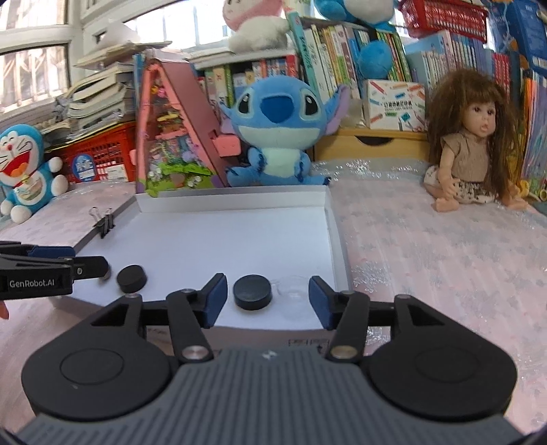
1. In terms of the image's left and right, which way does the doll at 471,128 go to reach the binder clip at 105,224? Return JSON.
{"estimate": "left"}
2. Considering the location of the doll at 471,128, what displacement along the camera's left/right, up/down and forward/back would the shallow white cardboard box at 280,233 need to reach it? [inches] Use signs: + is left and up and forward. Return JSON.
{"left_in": -12.3, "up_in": 6.4, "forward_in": -0.3}
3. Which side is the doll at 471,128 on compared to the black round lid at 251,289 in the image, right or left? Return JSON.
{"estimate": "right"}
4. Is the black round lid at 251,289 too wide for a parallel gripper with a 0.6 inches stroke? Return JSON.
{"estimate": true}
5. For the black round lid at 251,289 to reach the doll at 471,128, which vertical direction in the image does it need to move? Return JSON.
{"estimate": "up"}
